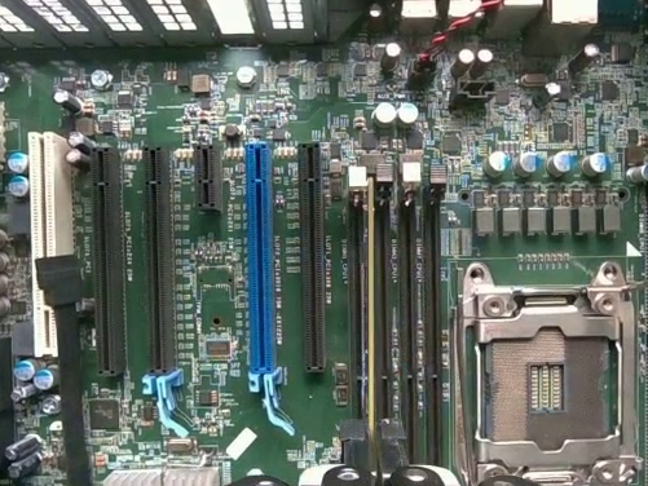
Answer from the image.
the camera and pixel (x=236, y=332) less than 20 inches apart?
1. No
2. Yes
2.
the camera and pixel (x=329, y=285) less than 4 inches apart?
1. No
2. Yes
1.
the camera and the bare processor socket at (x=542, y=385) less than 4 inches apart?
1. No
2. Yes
1.
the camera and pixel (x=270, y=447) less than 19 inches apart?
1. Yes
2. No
1.
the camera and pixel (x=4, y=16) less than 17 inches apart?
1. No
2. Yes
2.
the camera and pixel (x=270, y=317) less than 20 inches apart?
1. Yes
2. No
1.
